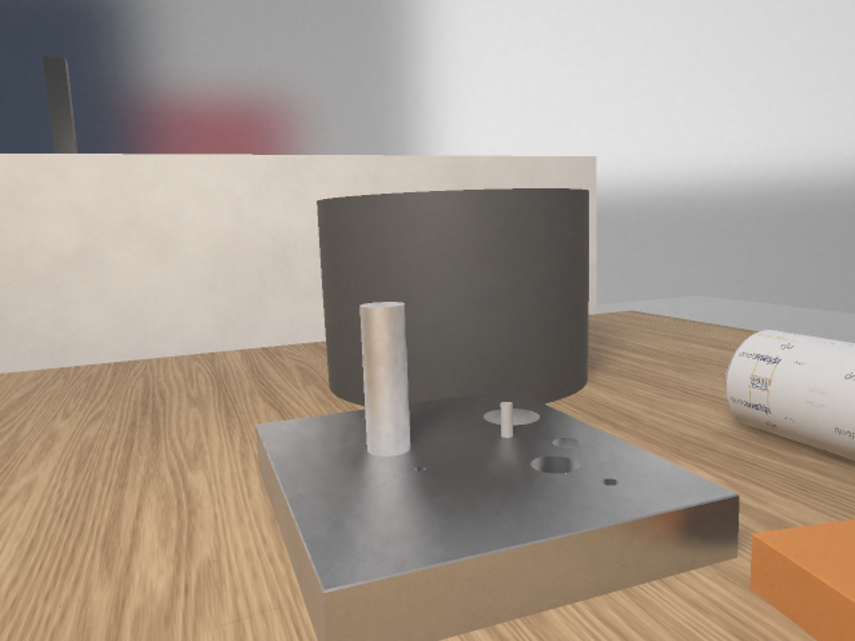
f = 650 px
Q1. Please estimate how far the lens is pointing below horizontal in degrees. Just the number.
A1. 8

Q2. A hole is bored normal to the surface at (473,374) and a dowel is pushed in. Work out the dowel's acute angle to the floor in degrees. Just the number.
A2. 1

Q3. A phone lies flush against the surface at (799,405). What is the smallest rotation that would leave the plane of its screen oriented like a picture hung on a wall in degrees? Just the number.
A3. 1

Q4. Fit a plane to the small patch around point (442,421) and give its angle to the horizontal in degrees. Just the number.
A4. 0

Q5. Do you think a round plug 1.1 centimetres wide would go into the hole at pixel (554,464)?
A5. yep

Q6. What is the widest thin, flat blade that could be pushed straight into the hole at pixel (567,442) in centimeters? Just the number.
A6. 1.2

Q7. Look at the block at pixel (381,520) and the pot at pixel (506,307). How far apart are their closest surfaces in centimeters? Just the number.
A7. 3.3

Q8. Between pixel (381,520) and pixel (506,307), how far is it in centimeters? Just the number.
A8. 20.7

